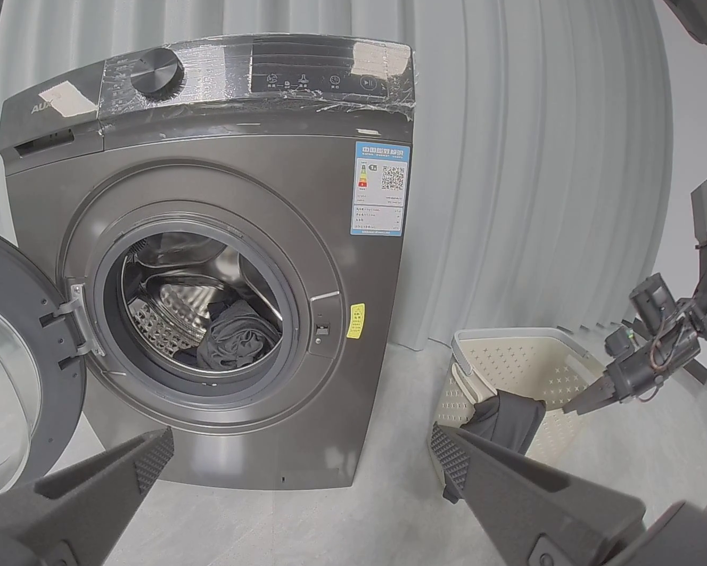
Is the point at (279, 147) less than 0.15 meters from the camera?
no
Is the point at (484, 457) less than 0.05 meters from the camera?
no
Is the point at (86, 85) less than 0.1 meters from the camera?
no
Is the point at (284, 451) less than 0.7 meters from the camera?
yes
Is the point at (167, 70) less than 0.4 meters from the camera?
yes
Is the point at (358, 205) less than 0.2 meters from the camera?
no
